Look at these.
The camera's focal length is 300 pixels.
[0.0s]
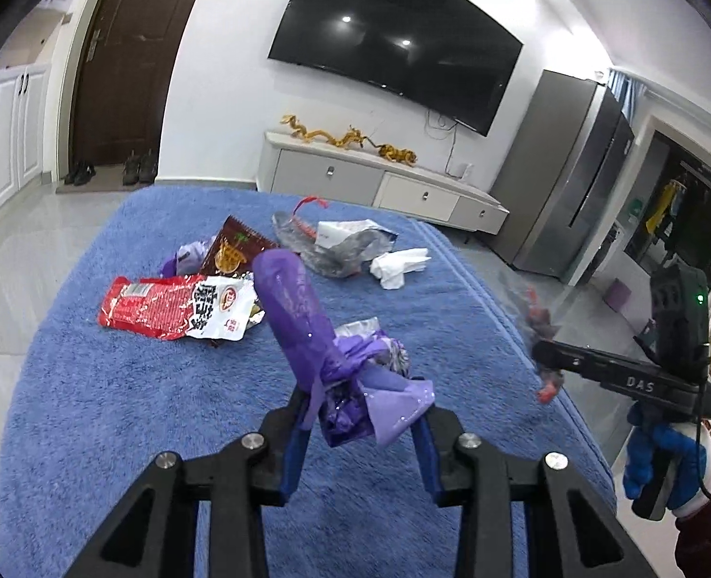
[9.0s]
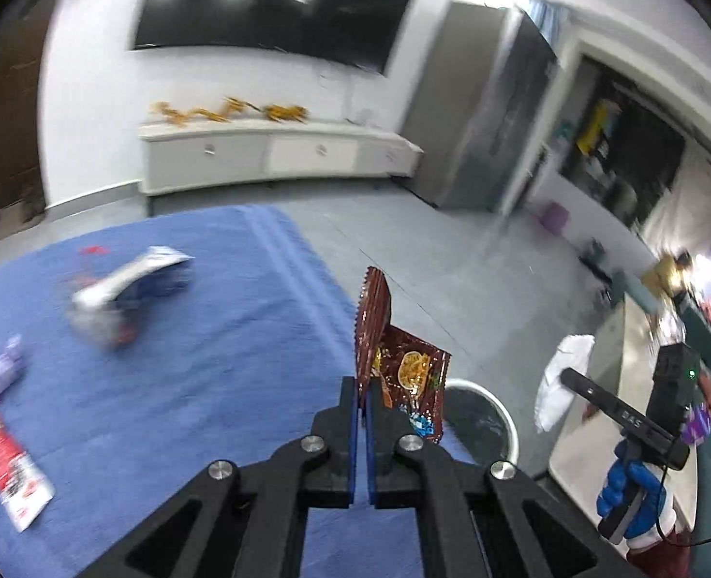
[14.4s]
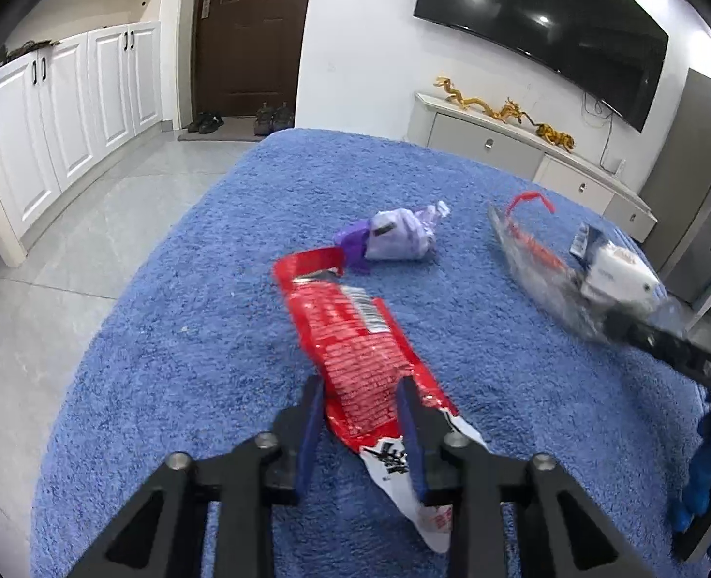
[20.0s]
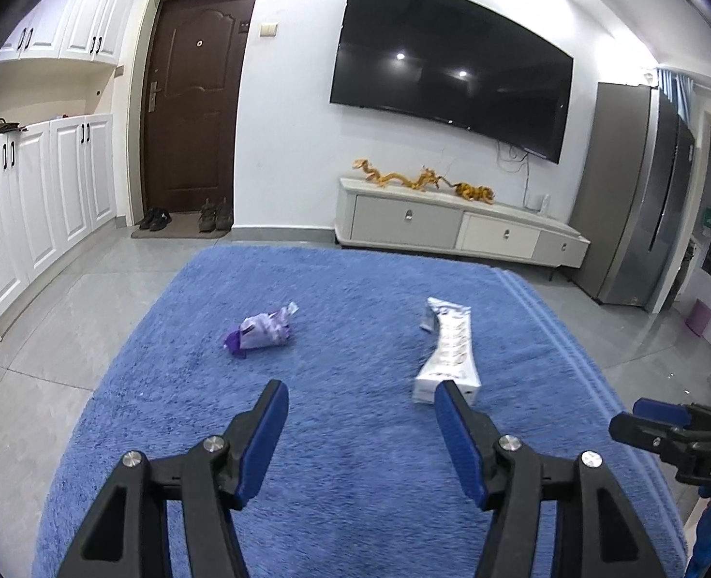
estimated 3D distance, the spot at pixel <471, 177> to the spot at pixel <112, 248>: 2388 mm
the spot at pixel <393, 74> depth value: 1247 mm
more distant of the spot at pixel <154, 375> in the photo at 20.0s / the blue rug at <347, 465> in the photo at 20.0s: the spot at pixel <154, 375> in the photo at 20.0s
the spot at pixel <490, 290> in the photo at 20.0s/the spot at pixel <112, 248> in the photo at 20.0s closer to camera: the spot at pixel <490, 290> in the photo at 20.0s
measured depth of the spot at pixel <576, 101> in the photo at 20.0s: 1408 mm
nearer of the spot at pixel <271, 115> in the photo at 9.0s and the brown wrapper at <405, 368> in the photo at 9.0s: the brown wrapper at <405, 368> in the photo at 9.0s
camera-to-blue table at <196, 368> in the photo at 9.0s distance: 242 mm
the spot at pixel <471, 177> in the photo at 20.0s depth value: 1672 mm
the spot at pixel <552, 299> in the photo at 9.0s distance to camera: 1684 mm
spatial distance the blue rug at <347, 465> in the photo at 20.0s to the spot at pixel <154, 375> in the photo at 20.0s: 192 mm
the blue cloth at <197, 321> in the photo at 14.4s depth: 138 mm
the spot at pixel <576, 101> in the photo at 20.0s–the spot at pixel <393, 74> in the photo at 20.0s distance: 1466 mm
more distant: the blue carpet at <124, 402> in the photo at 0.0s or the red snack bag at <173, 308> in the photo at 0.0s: the red snack bag
